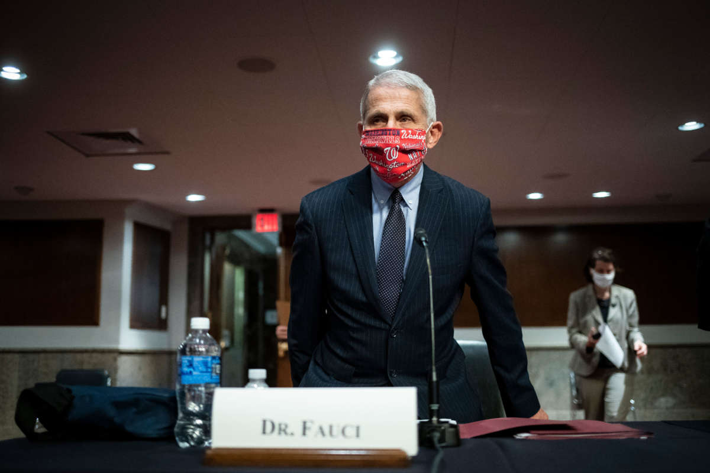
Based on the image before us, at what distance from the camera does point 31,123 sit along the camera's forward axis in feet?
16.1

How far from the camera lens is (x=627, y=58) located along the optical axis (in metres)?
3.86

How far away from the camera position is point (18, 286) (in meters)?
7.71

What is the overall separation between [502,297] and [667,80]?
11.0 ft

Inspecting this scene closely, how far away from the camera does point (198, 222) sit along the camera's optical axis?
28.8 ft

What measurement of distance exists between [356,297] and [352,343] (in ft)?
0.35

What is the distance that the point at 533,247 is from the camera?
842cm

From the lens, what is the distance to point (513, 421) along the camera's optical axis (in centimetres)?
118

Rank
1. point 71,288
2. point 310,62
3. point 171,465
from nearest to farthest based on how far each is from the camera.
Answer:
point 171,465, point 310,62, point 71,288

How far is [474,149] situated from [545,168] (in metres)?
1.10

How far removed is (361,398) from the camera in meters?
0.92

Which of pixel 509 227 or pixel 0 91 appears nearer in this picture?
pixel 0 91

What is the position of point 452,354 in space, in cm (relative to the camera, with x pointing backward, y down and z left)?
(-150, 28, -23)

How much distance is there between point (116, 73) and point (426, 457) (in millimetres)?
3724

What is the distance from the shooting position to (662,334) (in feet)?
26.5

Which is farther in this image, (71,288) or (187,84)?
(71,288)

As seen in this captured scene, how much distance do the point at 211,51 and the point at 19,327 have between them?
5488mm

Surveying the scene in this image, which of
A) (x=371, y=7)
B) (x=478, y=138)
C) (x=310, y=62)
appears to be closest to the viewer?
(x=371, y=7)

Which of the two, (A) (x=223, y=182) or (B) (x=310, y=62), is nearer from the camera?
(B) (x=310, y=62)

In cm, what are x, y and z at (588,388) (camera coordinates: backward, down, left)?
(-475, 114, -176)

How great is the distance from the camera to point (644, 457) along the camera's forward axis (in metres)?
0.93

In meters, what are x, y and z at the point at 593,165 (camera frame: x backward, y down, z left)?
(-6.27, -0.71, -2.37)

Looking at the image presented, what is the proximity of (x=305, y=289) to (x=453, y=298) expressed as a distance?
365 millimetres
